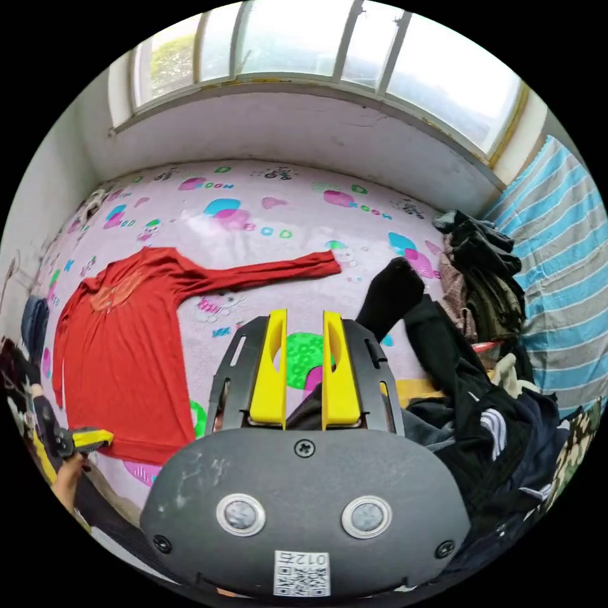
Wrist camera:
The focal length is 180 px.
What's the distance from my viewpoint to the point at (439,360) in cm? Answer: 50.3
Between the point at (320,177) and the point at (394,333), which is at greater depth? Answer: point at (320,177)
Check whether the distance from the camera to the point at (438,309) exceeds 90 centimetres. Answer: No
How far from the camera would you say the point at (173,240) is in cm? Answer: 65.2
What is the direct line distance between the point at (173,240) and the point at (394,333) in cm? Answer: 101.5
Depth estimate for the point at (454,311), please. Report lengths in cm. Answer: 62.7
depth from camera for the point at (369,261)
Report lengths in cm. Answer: 75.0
